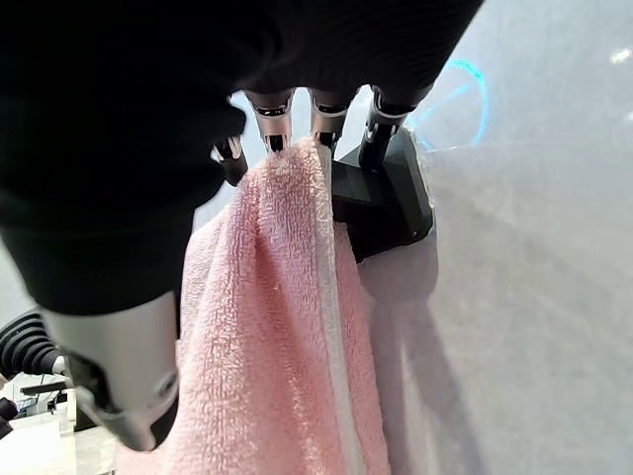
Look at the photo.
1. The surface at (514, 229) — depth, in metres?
approximately 0.192 m
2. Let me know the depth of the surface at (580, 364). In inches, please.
approximately 6.4 in
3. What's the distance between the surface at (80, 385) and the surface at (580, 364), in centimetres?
approximately 21.6 cm
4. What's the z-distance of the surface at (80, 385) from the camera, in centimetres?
approximately 6.8 cm
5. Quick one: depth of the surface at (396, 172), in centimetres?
approximately 23.9 cm
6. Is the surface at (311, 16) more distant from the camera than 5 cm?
yes
